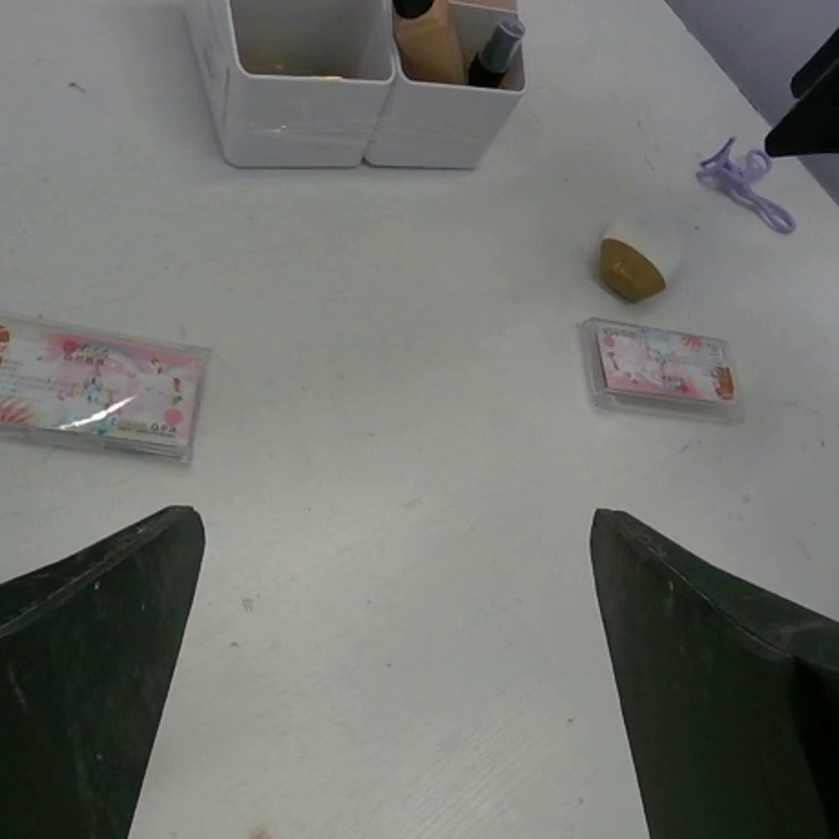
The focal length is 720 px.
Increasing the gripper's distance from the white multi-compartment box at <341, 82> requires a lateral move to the right.
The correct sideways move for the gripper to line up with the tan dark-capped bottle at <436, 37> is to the right.
